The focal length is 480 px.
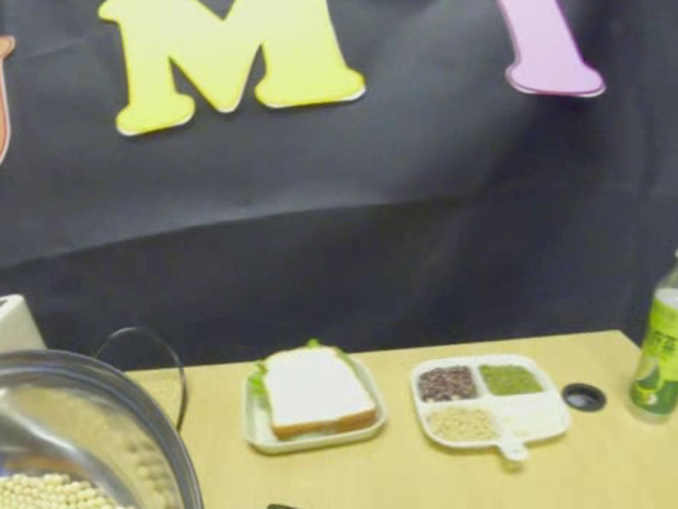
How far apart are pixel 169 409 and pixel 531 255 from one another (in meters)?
0.60

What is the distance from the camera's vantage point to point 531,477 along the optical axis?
0.36 metres

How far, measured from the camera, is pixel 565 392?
0.49m

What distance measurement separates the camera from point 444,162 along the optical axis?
2.272ft

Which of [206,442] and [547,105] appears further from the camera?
[547,105]

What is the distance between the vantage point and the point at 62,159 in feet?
2.08

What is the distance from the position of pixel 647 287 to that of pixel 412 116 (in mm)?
538

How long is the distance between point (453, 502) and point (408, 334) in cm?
42.0

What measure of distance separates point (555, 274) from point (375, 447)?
490 millimetres

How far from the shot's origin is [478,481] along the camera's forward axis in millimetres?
368

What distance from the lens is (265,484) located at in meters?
0.38

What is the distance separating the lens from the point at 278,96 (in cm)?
66.2

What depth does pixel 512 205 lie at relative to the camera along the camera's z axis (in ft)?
2.33

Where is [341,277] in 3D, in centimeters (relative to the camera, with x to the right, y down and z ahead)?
(0.5, 3.9, 72.5)

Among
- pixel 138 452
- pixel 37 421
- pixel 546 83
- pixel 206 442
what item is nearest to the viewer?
pixel 138 452

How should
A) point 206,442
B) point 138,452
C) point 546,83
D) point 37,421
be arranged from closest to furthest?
point 138,452
point 37,421
point 206,442
point 546,83

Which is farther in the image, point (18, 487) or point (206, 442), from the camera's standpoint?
point (206, 442)

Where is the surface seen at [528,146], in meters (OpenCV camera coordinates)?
(0.296, -0.205, 0.684)

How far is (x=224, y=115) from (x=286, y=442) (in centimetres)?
51.5

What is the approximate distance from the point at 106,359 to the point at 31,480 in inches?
22.43

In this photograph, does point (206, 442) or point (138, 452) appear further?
point (206, 442)

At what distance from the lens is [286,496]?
362mm

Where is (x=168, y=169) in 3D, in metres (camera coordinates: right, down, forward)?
(-0.244, -0.153, 0.667)
